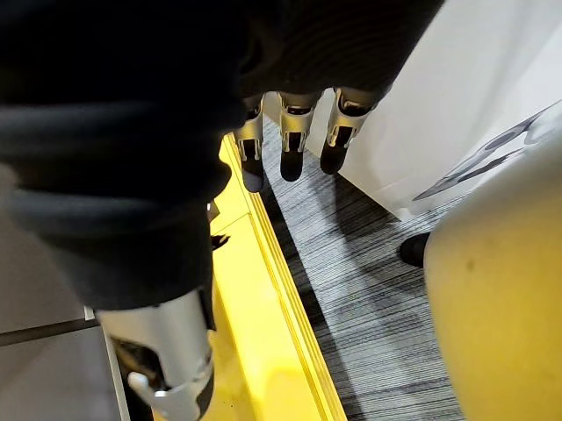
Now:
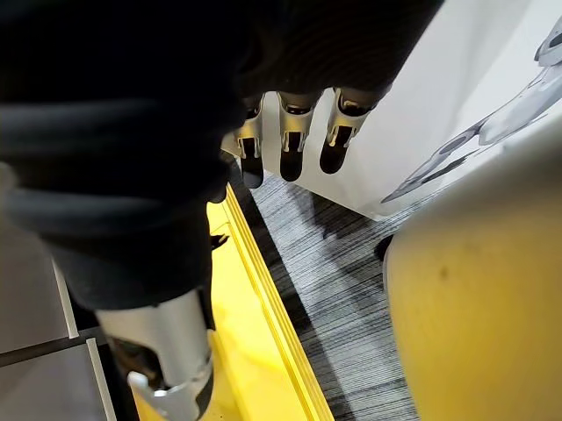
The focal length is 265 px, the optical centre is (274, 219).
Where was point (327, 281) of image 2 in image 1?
[344, 279]
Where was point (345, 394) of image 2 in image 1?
[356, 394]
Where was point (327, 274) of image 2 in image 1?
[346, 272]
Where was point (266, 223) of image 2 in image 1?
[285, 217]
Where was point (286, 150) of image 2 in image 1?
on the gripper
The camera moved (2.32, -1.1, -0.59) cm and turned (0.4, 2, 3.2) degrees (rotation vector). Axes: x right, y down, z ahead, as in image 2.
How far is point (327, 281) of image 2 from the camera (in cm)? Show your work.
Match in image 1: (344, 279)
Lens distortion: small
Corrected for the turn = (344, 279) rotated by (-0.4, -2, -3.2) degrees = (338, 277)
Parallax in x = 338 - 327 = 11 px
Pixels from centre = 338 - 274 = 64 px
Depth = (focal length × move right - pixels from centre × move ahead) / parallax = (265 × 2.32 - 64 × (-0.59)) / 11 = (614.8 - (-37.76)) / 11 = 652.56 / 11 = 59.3 cm
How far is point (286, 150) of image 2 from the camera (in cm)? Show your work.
Match in image 1: it moves with the camera, so can't triangulate
Depth ≈ 15.8 cm
